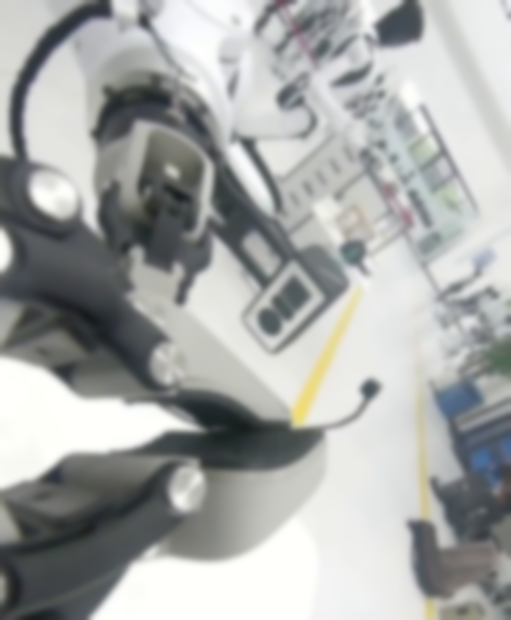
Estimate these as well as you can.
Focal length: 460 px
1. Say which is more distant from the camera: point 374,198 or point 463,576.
point 374,198
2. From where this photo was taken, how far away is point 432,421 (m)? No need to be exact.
4.7
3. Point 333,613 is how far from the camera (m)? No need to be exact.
1.7
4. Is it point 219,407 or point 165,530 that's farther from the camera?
point 219,407
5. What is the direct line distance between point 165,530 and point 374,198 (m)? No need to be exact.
3.6
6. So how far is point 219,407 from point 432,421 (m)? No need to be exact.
5.1
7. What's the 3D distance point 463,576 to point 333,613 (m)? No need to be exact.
1.3
